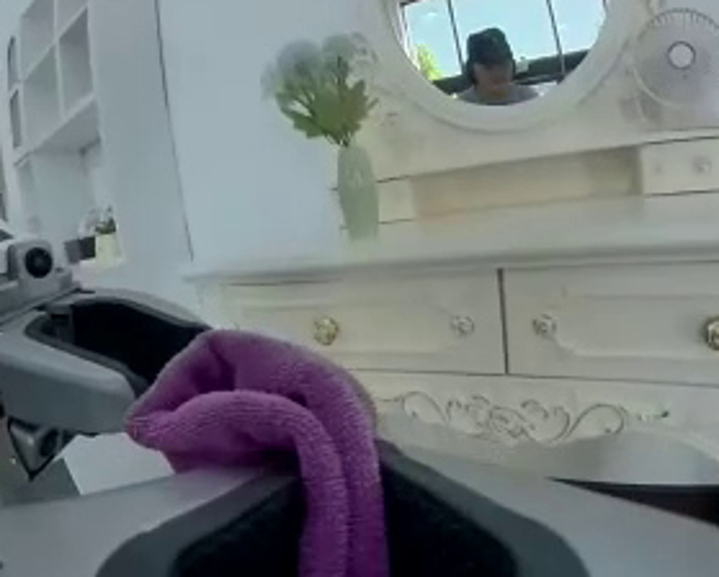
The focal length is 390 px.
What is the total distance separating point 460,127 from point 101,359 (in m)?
0.72

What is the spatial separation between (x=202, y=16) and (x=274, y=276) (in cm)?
99.3

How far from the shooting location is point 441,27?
2.223 ft

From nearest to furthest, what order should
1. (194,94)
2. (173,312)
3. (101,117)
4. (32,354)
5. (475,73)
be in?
(32,354), (173,312), (475,73), (101,117), (194,94)

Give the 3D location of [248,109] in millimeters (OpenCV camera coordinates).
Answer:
(-299, -480, 954)

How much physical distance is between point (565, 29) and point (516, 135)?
0.22 m

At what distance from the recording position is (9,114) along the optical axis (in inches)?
51.77

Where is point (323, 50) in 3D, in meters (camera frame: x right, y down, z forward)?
(-0.046, -0.310, 0.449)

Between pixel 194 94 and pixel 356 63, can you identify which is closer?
pixel 356 63

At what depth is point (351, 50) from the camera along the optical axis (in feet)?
1.47

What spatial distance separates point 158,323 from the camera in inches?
8.72

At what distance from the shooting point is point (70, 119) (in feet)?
3.41

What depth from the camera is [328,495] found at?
95 millimetres

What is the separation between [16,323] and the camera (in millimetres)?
160

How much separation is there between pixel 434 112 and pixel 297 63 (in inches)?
13.72

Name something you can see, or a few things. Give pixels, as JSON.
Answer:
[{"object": "cloth", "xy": [305, 467]}]

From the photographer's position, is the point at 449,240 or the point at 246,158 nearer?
the point at 449,240

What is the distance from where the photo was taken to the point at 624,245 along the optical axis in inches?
11.85
